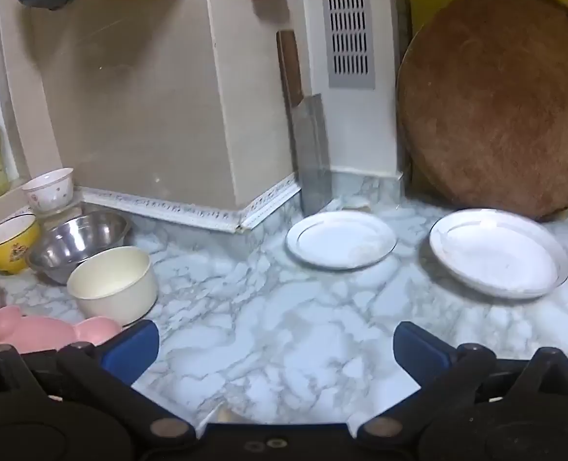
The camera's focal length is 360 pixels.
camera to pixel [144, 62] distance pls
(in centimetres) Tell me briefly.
The distance between the lens and pixel [144, 62] is 43.3 cm.

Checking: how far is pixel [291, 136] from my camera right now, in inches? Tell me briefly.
The depth of pixel [291, 136] is 22.0 in.

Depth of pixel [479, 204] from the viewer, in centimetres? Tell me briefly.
Looking through the camera, pixel [479, 204] is about 54.4 cm away.

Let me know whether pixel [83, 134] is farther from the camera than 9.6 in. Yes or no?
Yes

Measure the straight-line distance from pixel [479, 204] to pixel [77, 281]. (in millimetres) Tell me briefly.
Pixel [479, 204] and pixel [77, 281] sit about 618 mm from each other.

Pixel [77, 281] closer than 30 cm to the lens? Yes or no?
No

